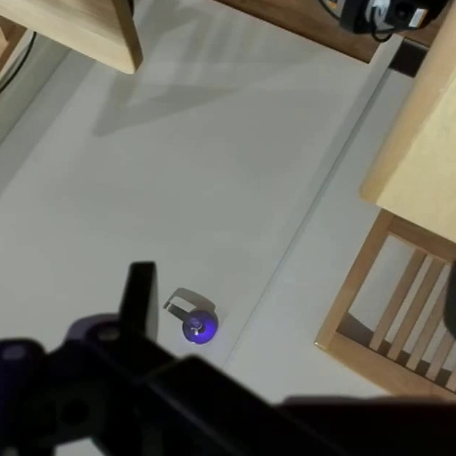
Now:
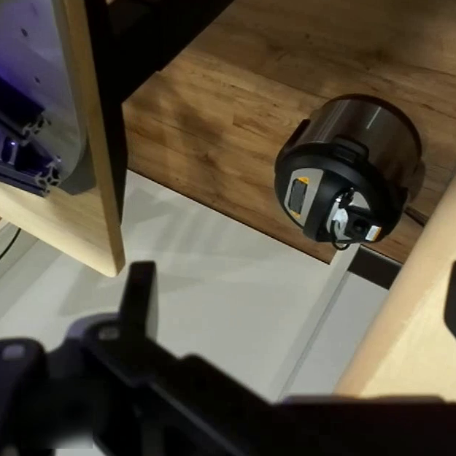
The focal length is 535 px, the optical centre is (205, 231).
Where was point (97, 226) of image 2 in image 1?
[105, 13]
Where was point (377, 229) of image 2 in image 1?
[422, 12]
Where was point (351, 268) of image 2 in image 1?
[392, 65]
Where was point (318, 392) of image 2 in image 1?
[354, 195]
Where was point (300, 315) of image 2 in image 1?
[336, 120]
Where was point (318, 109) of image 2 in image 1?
out of view
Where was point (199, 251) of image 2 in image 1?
[229, 59]
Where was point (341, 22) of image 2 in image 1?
out of view
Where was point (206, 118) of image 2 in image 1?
out of view
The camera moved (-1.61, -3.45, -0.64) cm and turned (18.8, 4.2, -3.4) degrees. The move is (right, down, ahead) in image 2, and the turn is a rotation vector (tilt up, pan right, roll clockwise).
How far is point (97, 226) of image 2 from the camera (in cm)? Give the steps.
In image 1: (105, 13)
Lens distortion: small
With the camera's turn undone = (105, 13) rotated by (-18.8, -4.2, 3.4) degrees = (80, 192)
Shift in y = 192 - 226 = -34 px
Pixels from centre = 192 - 231 = -39 px
Depth = (focal length · move down - pixels from centre · move ahead) / shift = (535 · (-3.45) - (-39) · (-0.64)) / (-34) = (-1845.75 - 24.96) / (-34) = -1870.71 / (-34) = 55.0 cm
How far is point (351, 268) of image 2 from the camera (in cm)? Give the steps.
In image 1: (392, 65)
Lens distortion: small
With the camera's turn undone = (392, 65) rotated by (-18.8, -4.2, 3.4) degrees = (346, 257)
Shift in y = 257 - 268 = -11 px
Pixels from centre = 257 - 231 = 26 px
Depth = (focal length · move down - pixels from centre · move ahead) / shift = (535 · (-3.45) - 26 · (-0.64)) / (-11) = (-1845.75 - (-16.64)) / (-11) = -1829.11 / (-11) = 166.3 cm
